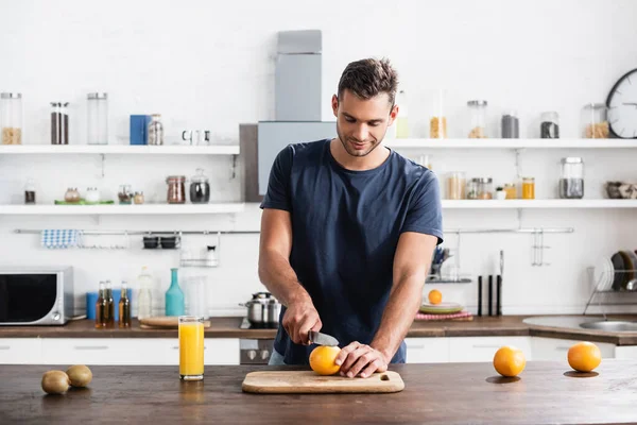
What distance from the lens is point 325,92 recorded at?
5.04m

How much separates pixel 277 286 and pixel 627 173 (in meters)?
3.34

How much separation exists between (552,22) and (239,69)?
1921 millimetres

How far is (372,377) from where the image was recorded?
7.53ft

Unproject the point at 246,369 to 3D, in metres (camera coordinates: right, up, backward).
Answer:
(-0.21, -0.47, -2.54)

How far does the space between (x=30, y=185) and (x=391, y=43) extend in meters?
2.28

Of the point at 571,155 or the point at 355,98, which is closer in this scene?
the point at 355,98

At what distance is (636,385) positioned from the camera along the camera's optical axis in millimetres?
2346

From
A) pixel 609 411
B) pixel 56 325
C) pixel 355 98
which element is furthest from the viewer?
pixel 56 325

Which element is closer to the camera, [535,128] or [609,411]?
[609,411]

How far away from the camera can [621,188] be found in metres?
5.11

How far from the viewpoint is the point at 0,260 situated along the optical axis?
5.04 metres

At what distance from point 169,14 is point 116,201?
1146 mm

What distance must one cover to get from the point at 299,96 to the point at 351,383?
280cm

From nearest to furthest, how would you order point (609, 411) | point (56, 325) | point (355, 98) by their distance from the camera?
point (609, 411), point (355, 98), point (56, 325)

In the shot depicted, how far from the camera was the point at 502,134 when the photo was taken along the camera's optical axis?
5.04m

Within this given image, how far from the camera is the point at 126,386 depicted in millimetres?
2309

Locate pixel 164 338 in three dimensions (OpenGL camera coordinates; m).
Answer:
(-0.80, -0.65, -4.43)

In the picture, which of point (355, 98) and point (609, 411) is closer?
point (609, 411)

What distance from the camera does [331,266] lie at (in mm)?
2715

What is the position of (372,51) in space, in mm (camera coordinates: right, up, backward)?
(321, 963, -5102)

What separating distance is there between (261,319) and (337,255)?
1917 millimetres

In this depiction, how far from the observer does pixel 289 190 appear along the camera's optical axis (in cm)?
278
